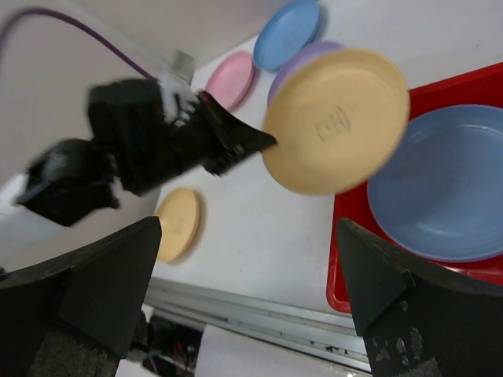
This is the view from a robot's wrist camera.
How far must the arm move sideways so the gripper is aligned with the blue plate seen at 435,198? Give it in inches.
right by 9.0 in
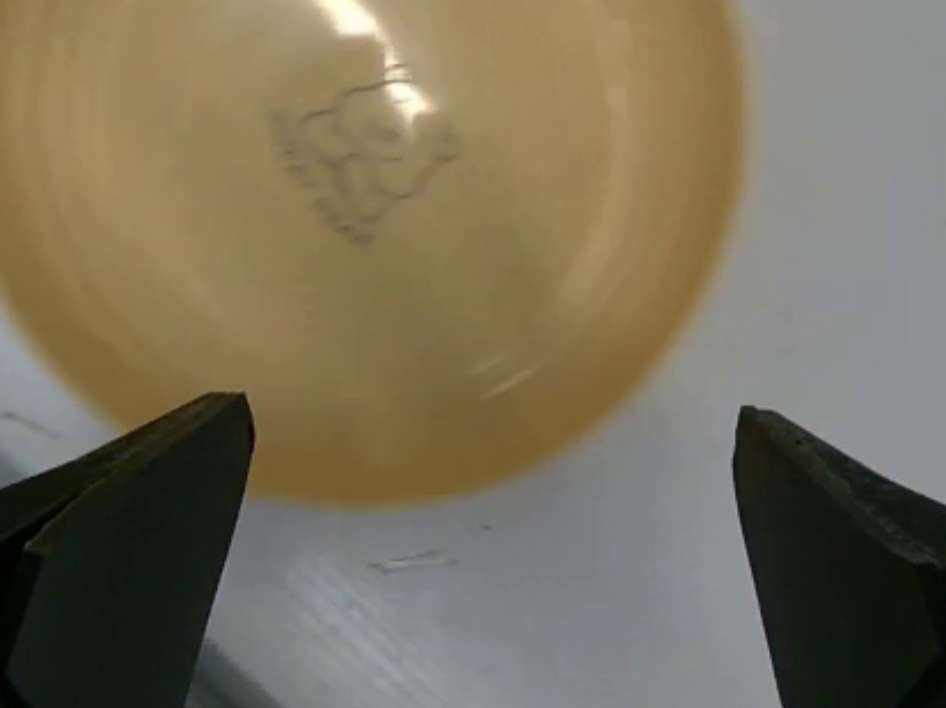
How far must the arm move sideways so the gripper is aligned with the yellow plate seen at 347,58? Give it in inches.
left by 1.6 in
